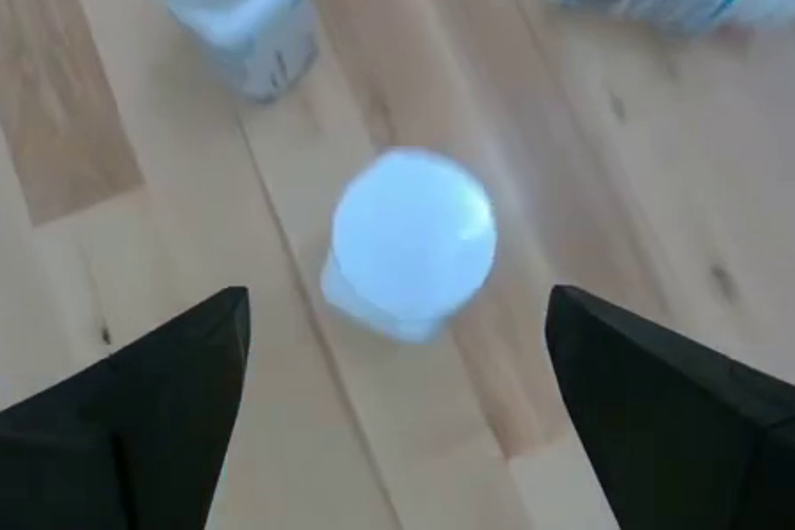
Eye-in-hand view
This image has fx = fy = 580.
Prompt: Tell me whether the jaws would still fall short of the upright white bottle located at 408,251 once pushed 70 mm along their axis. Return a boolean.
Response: False

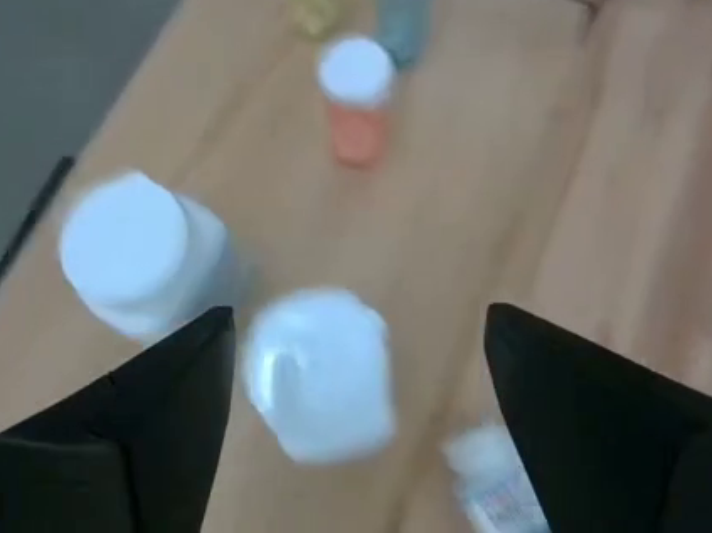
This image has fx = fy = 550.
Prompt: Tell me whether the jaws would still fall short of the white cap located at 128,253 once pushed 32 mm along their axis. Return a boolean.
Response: True

